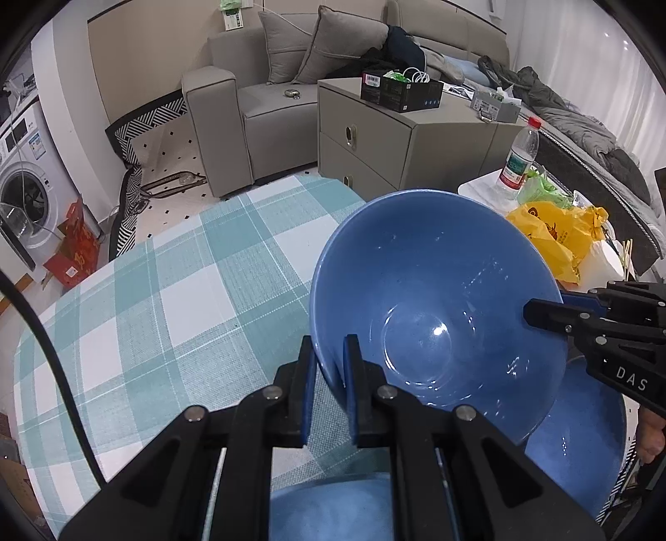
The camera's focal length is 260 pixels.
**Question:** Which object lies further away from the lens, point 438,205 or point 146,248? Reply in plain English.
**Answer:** Comparing how far point 438,205 and point 146,248 are from the camera, the farther is point 146,248.

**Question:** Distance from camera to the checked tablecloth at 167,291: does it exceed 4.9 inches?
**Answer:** Yes

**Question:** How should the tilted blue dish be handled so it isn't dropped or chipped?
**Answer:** Grip it firmly but gently by the rim and set it down slowly.

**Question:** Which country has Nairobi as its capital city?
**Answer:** Nairobi is the capital of Kenya.

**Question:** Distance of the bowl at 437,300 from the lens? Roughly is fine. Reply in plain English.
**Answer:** The bowl at 437,300 appears at a camera distance of 7 inches.

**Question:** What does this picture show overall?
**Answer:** A gripper with black fingers is at a blue bowl above a table in a lived-in room, with a sofa, a bed and a washing machine in the background.

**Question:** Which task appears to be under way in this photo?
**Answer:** Grippers seem to be picking up or moving blue bowls at a table.

